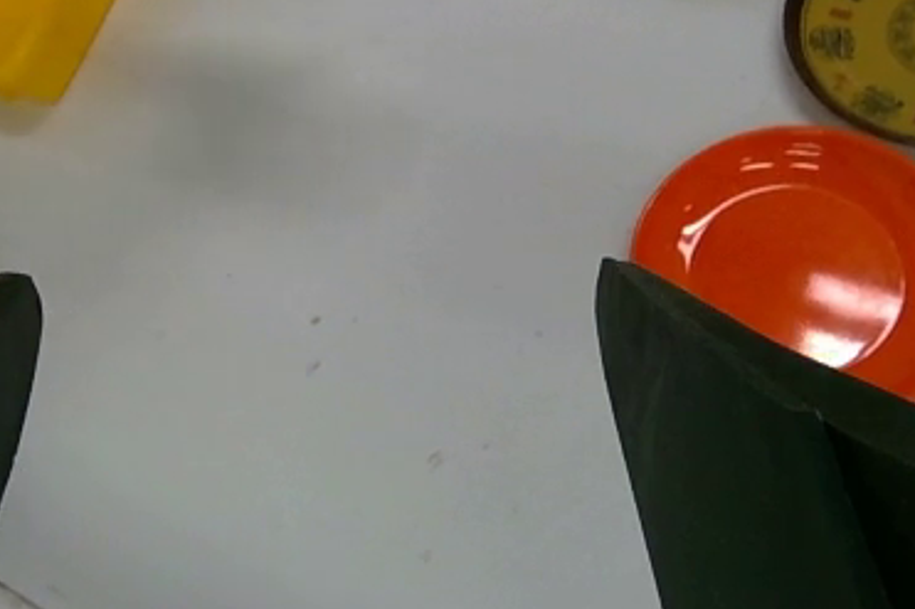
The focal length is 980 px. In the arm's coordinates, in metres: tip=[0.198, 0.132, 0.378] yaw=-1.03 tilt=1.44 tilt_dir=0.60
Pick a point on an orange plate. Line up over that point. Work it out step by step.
Orange plate: pixel (807, 230)
Spot straight below the gripper: (652, 592)
Error right in the picture: about 0.099 m
Error up in the picture: about 0.154 m
Picture right, in the arm's axes = (cos(yaw), sin(yaw)) = (cos(-1.03), sin(-1.03)) = (0.515, -0.857)
Picture up, in the arm's axes = (-sin(yaw), cos(yaw)) = (0.857, 0.515)
Move = error right * picture right + error up * picture up = 0.099 * (0.515, -0.857) + 0.154 * (0.857, 0.515) = (0.183, -0.006) m
New position = tip + move = (0.198, 0.132) + (0.183, -0.006) = (0.381, 0.126) m
Distance to move = sqrt(0.183^2 + (-0.006)^2) = 0.183 m
Lined up before moving (within 0.02 m)? 0.183 >= 0.02, so no
